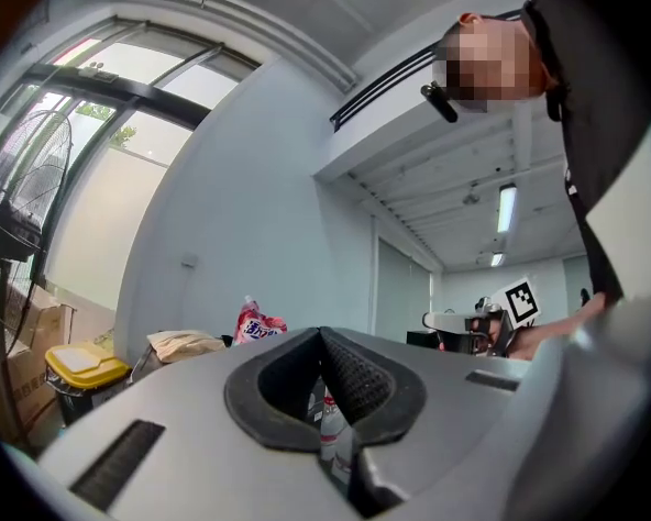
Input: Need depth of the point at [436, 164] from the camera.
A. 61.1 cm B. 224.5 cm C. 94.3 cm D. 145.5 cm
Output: D
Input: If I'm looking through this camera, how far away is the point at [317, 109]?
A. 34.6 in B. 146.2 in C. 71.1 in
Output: C
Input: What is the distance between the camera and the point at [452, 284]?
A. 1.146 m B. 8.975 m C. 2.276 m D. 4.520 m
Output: D
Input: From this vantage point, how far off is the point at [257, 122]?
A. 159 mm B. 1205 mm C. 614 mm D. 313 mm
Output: B
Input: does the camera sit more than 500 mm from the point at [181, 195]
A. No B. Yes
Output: B
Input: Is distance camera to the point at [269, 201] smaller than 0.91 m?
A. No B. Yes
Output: A
